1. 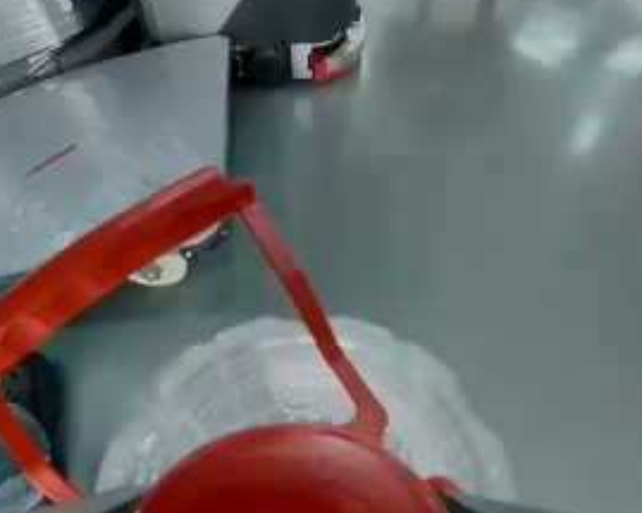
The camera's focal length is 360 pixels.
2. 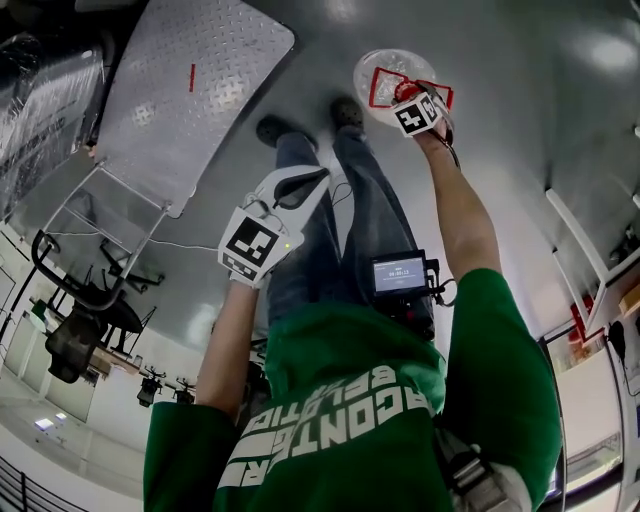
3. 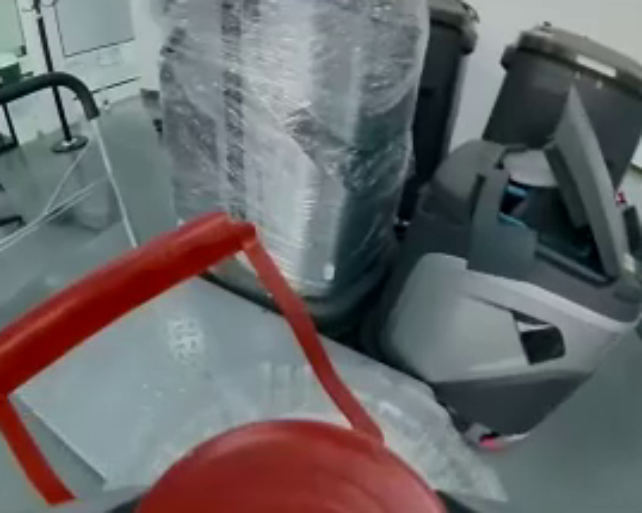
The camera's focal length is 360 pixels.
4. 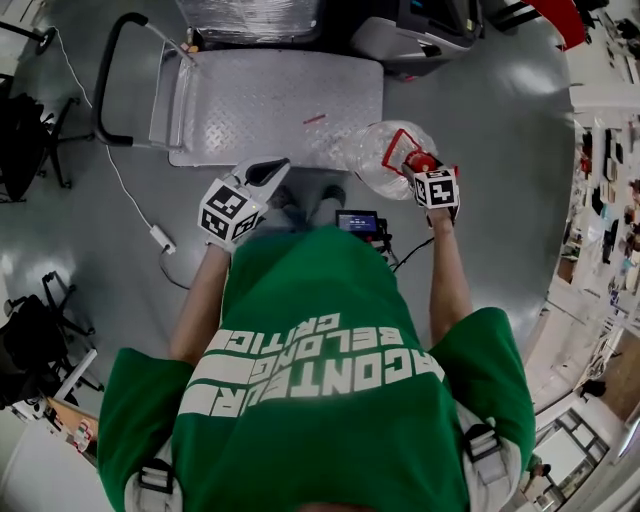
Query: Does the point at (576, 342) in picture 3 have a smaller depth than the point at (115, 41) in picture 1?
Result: yes
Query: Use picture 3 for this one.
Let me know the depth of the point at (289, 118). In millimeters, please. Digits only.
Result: 853
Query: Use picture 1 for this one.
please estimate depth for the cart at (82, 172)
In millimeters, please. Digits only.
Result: 591
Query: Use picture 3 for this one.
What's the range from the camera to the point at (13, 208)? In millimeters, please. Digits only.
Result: 1761
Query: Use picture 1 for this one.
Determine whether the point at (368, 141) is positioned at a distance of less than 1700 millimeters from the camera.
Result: yes
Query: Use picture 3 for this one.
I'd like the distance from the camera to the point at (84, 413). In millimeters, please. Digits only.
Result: 754
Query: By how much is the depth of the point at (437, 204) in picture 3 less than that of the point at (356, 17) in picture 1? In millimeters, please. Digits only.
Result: 181
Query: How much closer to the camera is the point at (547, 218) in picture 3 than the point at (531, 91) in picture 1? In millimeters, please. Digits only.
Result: 316
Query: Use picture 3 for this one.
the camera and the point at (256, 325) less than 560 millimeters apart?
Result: no
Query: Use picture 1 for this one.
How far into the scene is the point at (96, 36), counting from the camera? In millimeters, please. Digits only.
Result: 874
